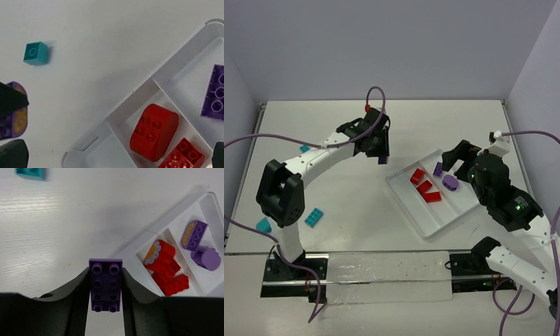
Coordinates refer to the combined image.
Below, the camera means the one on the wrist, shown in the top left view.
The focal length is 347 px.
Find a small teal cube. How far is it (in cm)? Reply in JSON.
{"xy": [38, 54], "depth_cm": 54.3}
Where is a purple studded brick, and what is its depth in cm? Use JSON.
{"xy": [221, 91], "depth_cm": 39.2}
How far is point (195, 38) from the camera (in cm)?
40.6
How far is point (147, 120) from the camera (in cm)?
39.4
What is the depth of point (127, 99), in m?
0.424
